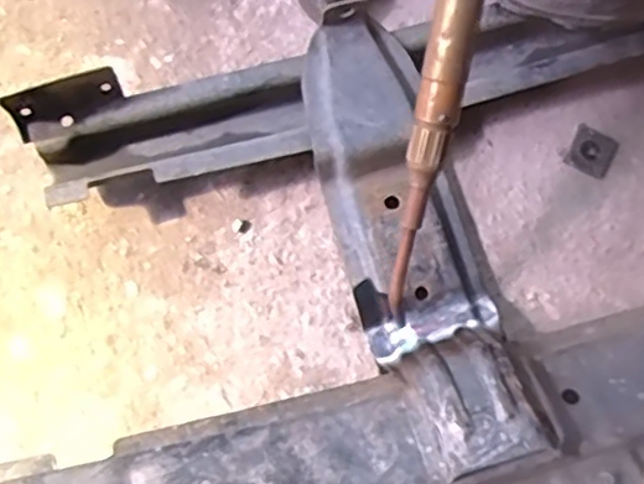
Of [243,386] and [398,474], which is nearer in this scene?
[398,474]

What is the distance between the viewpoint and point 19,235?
0.553m

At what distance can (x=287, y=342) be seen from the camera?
1.775 ft

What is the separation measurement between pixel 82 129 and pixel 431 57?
0.827 ft

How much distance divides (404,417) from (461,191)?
186mm

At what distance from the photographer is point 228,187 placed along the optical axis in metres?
0.558

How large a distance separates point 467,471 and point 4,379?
34.0 centimetres

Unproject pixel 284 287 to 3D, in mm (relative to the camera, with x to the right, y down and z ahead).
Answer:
(-28, 35, 548)

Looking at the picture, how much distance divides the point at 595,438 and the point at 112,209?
375 millimetres

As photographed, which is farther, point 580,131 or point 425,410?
point 580,131

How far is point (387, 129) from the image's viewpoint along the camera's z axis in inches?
20.27

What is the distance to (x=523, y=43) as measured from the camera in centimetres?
56.7

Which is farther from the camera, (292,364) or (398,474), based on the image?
(292,364)

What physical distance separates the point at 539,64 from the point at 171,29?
287 millimetres

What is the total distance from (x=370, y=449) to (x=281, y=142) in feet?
0.727

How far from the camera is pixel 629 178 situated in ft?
1.829

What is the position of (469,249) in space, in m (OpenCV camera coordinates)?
(0.111, 0.006, 0.542)

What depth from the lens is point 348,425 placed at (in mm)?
455

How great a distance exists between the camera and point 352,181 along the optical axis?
53.5 centimetres

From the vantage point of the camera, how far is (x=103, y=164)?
1.767 feet

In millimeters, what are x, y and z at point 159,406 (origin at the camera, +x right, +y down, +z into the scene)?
(-119, 120, 533)
